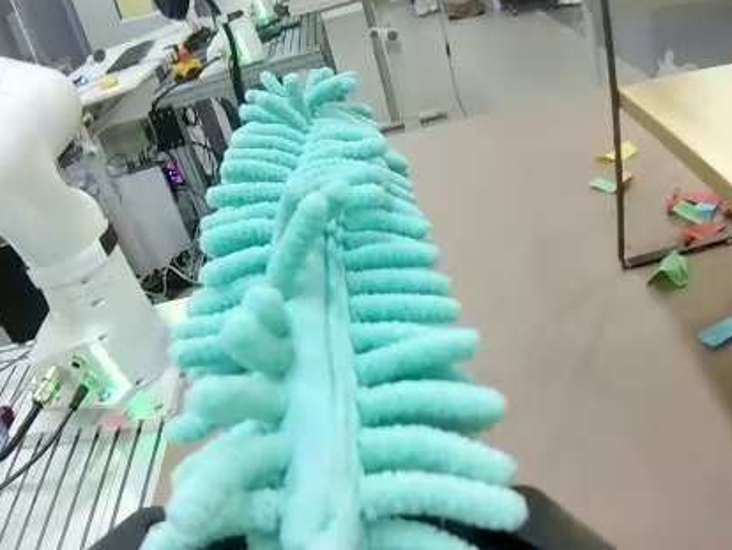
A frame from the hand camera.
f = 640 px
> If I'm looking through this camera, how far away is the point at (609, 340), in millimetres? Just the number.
458
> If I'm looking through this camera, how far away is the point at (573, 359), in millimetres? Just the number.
452
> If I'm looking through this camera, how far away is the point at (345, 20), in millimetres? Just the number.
4320
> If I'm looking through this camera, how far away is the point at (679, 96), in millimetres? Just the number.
398
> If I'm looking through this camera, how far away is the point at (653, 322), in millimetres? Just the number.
461
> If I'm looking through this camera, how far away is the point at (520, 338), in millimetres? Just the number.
485
